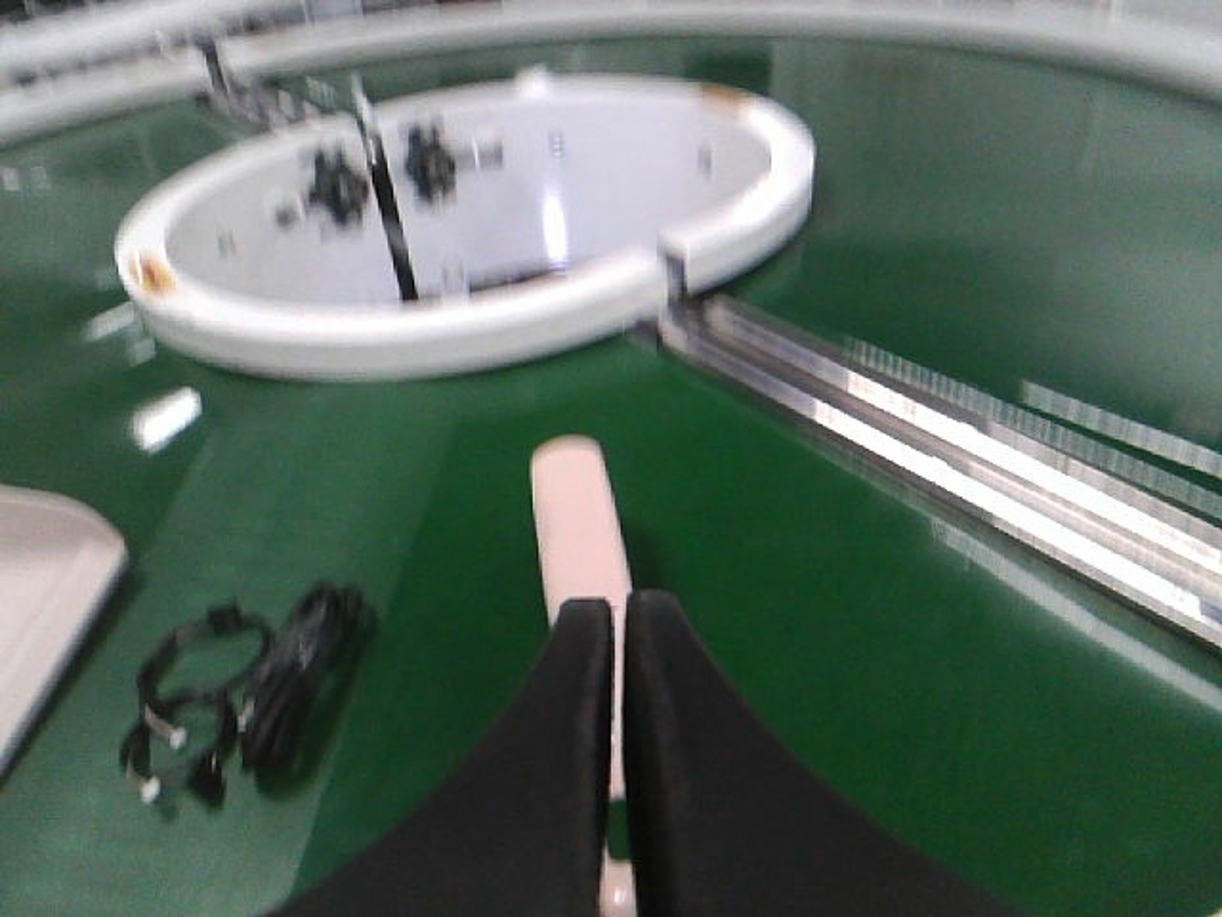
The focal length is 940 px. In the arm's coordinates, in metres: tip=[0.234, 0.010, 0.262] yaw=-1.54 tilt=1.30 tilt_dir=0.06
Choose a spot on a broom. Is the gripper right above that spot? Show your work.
Broom: at (577, 526)
Where the gripper would land: below the image
Offset right in the image ~ -0.029 m
Offset up in the image ~ 0.241 m
Image right, in the arm's axes = (cos(yaw), sin(yaw)) = (cos(-1.54), sin(-1.54)) = (0.031, -1.000)
Image up, in the arm's axes = (-sin(yaw), cos(yaw)) = (1.000, 0.031)
Move = offset right * image right + offset up * image up = -0.029 * (0.031, -1.000) + 0.241 * (1.000, 0.031) = (0.240, 0.036) m
Goal = tip + move = (0.234, 0.010) + (0.240, 0.036) = (0.474, 0.046) m
Distance to move = sqrt(0.240**2 + 0.036**2) = 0.243 m
Lined up (within 0.02 m)? 0.243 >= 0.02, so no
